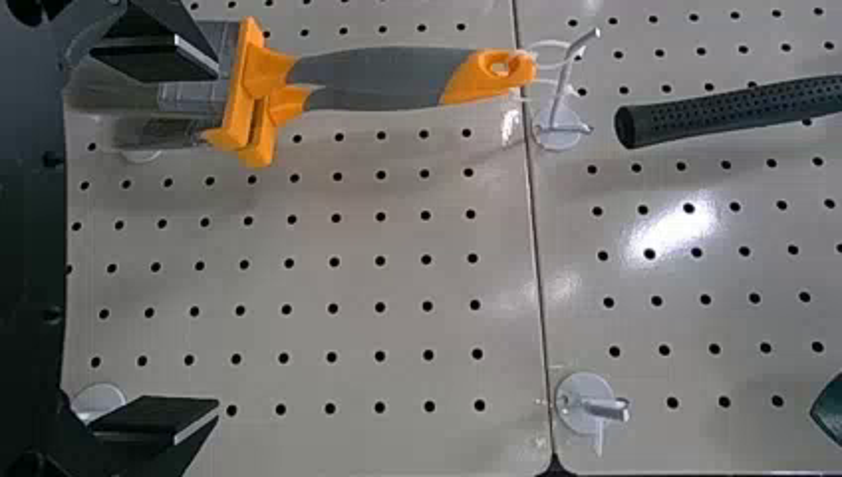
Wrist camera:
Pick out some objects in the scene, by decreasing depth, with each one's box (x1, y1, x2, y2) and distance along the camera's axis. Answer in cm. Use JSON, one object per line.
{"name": "white pegboard hook", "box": [534, 28, 602, 151], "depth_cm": 28.8}
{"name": "white pegboard hook", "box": [71, 384, 127, 425], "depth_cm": 25.2}
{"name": "black perforated tube", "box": [616, 76, 842, 149], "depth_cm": 22.5}

